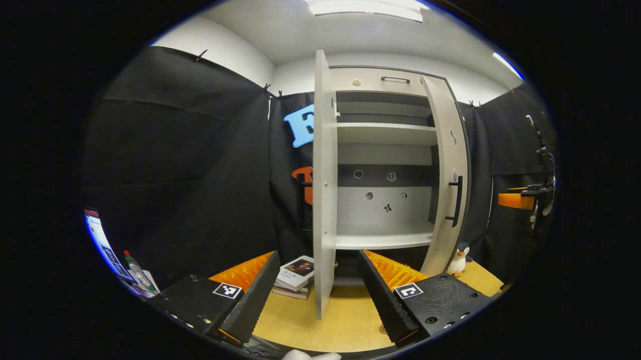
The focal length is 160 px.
The distance from the camera to the white book near <300, 270> is 0.645 m.
Of the two, the cabinet near <385, 150> and the spot at <342, 81>, the farther is the cabinet near <385, 150>.
The spot at <305, 148> is at a depth of 1.034 m.
The camera sees the spot at <234, 128> at a depth of 0.737 m.
The camera is separated from the spot at <311, 135> by 1.016 m.
Seen from the camera, the spot at <404, 221> lies at a depth of 0.692 m.
